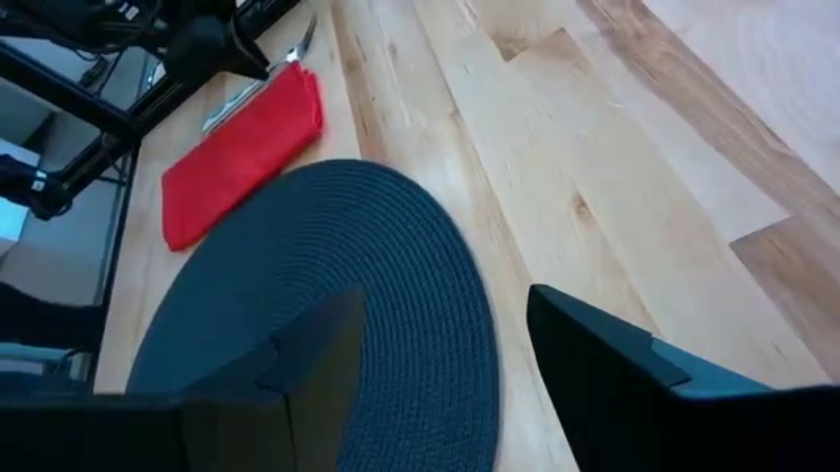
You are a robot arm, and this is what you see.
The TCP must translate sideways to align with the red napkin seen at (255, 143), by 0.184 metres left.
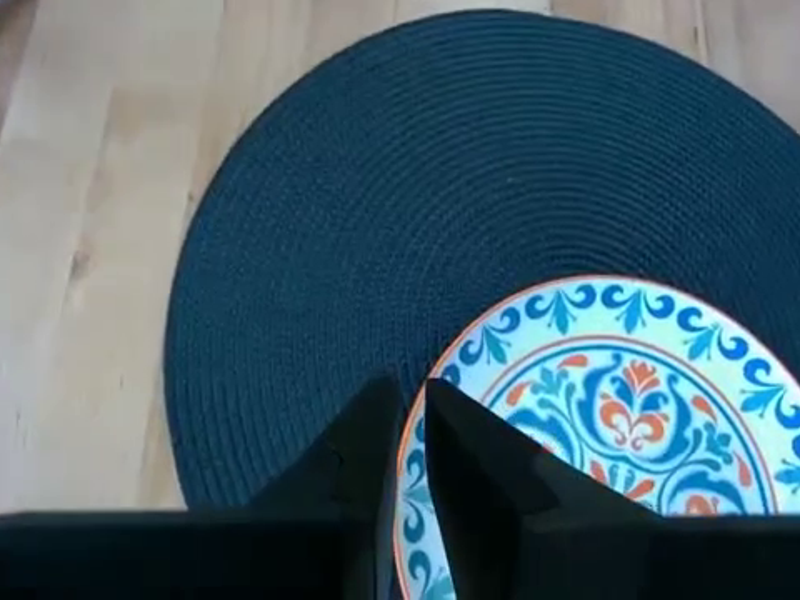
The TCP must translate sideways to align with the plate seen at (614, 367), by 0.108 metres right.
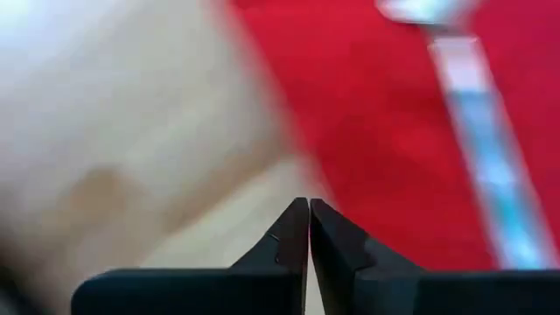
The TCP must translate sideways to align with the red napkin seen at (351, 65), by 0.018 metres right.
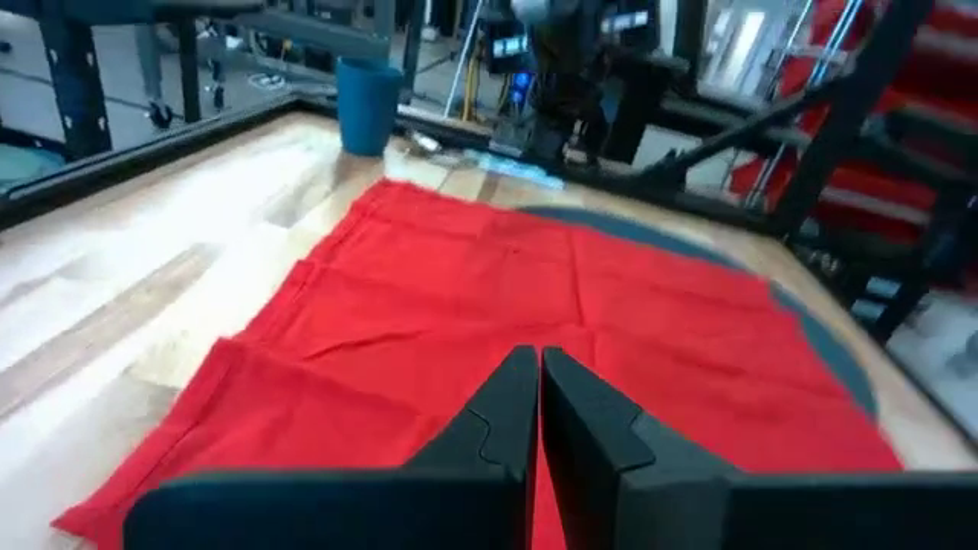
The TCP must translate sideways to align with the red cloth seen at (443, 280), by 0.052 metres left.
